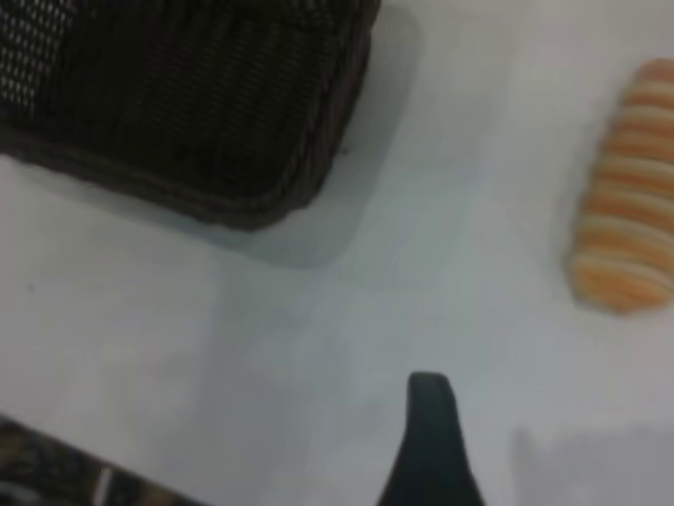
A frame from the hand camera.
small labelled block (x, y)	not visible
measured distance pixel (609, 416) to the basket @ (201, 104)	334 millimetres
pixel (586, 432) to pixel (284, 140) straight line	260 millimetres
